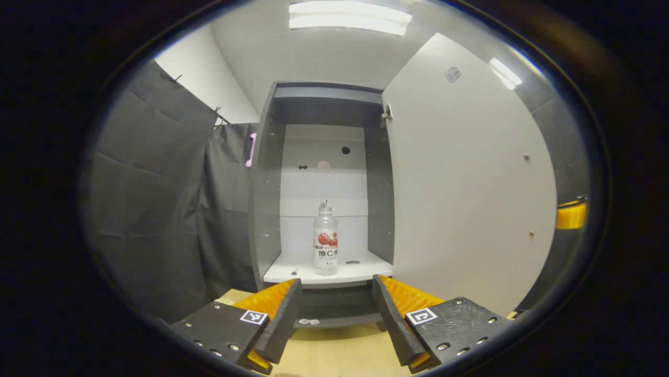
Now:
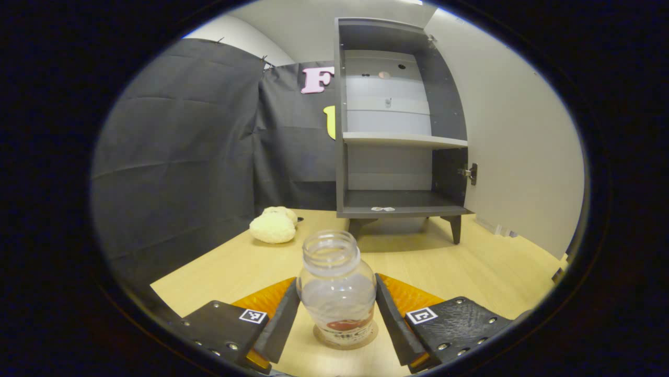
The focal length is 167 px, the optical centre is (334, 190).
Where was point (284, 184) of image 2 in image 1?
[229, 266]
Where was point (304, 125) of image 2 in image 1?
[245, 209]
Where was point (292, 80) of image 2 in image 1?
[239, 148]
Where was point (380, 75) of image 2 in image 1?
[319, 167]
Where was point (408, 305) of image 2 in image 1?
on the gripper
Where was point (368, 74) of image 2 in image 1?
[306, 166]
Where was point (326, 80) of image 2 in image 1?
hidden
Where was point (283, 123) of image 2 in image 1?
[224, 204]
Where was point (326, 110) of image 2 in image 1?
hidden
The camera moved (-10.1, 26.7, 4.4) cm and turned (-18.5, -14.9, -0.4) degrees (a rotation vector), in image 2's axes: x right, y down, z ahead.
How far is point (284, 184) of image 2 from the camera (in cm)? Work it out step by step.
Same point in image 1: (229, 266)
Lens distortion: too large to triangulate
Depth ≈ 98.3 cm
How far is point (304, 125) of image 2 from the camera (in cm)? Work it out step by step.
Same point in image 1: (245, 209)
Lens distortion: too large to triangulate
Depth ≈ 97.7 cm
